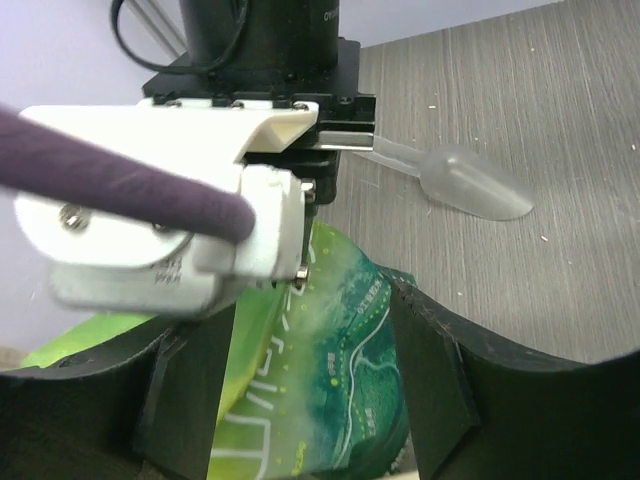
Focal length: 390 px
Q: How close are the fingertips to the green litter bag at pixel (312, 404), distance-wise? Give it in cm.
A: 12.4
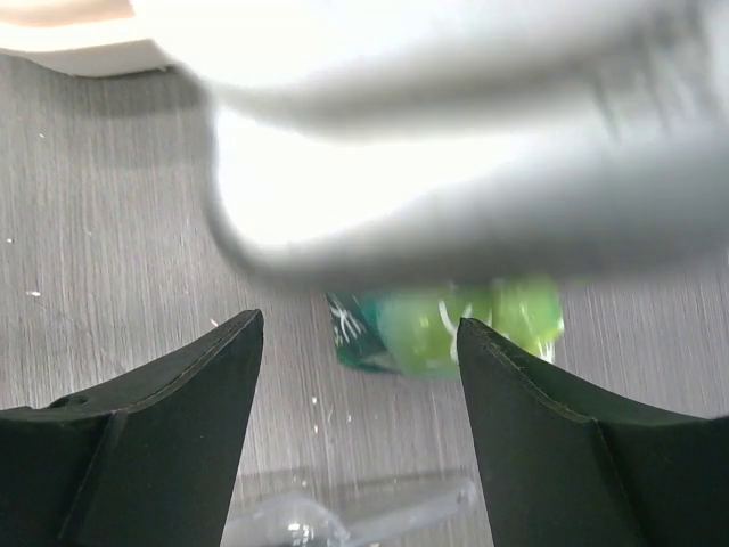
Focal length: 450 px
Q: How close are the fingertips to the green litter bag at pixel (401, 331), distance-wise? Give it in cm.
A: 6.7
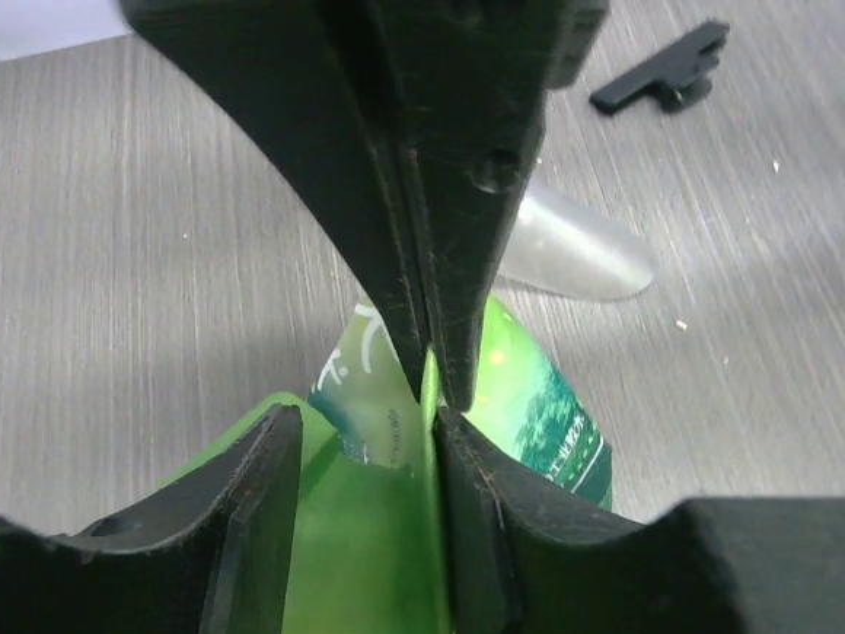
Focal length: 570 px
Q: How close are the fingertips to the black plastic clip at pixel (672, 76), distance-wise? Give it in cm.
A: 34.4
